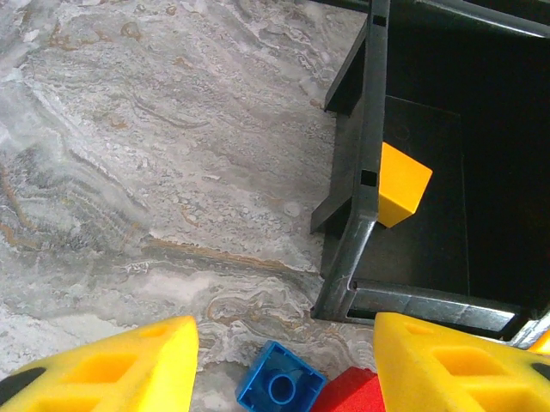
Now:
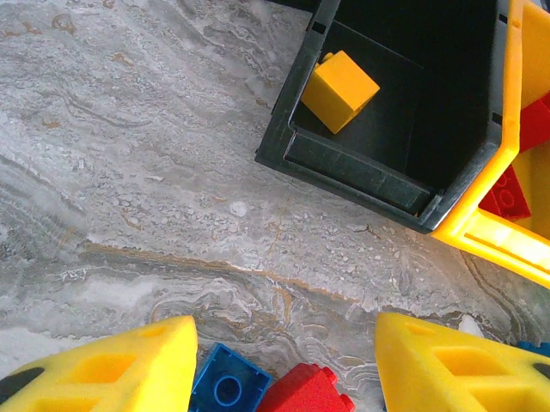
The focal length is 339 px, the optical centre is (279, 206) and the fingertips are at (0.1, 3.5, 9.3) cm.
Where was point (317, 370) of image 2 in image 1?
[370, 375]
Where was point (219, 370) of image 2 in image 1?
[273, 368]
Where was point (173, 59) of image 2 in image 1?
[230, 62]
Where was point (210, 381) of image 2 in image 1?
[264, 379]
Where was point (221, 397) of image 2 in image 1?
[275, 395]
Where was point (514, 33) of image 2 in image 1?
out of view
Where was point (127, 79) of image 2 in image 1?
[187, 82]
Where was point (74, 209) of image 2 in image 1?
[138, 205]
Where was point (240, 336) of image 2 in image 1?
[292, 336]
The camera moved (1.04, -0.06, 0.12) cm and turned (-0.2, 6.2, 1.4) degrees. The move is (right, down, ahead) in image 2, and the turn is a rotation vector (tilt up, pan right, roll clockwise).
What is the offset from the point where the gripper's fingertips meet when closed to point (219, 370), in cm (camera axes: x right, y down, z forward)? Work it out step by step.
Match in image 1: (273, 368)
Lens distortion: small
With the camera's turn undone = (273, 368) rotated by (0.2, -6.2, -1.4) degrees = (240, 368)
Parallax in x = 240 - 219 = 21 px
Pixels from centre = 240 - 279 = -39 px
Depth = (focal length · move right - pixels from centre · move ahead) / parallax = (339 · 1.04 - (-39) · 0.12) / 21 = (352.56 - (-4.68)) / 21 = 357.24 / 21 = 17.0 cm
Right of the camera = (x - centre x) · depth / focal length = (219 - 279) · 17.0 / 339 = -3.0 cm
Down from the camera = (y - centre y) · depth / focal length = (370 - 206) · 17.0 / 339 = 8.2 cm
Offset = (right, down, depth) - fingertips = (-3.0, 8.2, 17.0) - (0.1, 3.5, 9.3) = (-3.1, 4.7, 7.7) cm
Between the fingers? no
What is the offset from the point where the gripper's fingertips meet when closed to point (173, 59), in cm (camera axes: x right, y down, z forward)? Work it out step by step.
Match in image 1: (230, 62)
Lens distortion: small
With the camera's turn undone = (230, 62) rotated by (0.2, -6.2, -1.4) degrees = (188, 59)
Parallax in x = 188 - 173 = 15 px
Pixels from centre = 188 - 279 = -91 px
Depth = (focal length · move right - pixels from centre · move ahead) / parallax = (339 · 1.04 - (-91) · 0.12) / 15 = (352.56 - (-10.92)) / 15 = 363.48 / 15 = 24.2 cm
Right of the camera ≈ -7.7 cm
Down from the camera ≈ -10.7 cm
Offset = (right, down, depth) - fingertips = (-7.7, -10.7, 24.2) - (0.1, 3.5, 9.3) = (-7.8, -14.2, 14.9) cm
Between the fingers? no
